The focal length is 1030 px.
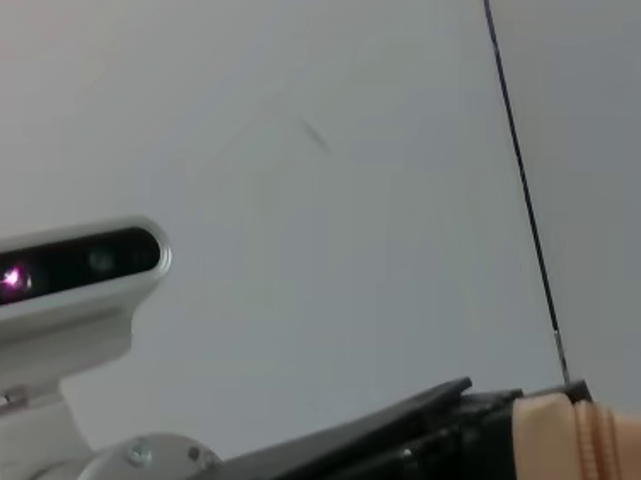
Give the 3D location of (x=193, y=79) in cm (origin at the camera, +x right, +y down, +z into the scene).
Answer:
(-9.2, -11.8, 77.2)

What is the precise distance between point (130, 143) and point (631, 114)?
35.6 cm

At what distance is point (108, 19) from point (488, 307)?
0.363 metres

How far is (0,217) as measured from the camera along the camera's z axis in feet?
2.410

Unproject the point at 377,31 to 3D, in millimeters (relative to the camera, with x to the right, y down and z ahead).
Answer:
(45, -164, 810)

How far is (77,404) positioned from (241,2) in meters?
0.315

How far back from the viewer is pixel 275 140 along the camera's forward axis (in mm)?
786

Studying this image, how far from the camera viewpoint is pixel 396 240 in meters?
0.810

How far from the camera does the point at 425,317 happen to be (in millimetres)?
814

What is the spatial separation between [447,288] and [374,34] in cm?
20.9

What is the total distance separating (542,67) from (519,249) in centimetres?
15.0

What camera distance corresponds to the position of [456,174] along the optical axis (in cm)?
82.4

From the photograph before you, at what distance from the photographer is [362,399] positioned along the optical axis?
799 mm

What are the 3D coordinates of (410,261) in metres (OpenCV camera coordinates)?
(0.071, 0.017, 0.812)

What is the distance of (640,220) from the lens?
0.714 metres

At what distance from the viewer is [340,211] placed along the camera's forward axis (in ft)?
2.619

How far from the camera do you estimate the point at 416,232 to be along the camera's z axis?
2.672 feet

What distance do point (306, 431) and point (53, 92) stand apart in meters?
0.306
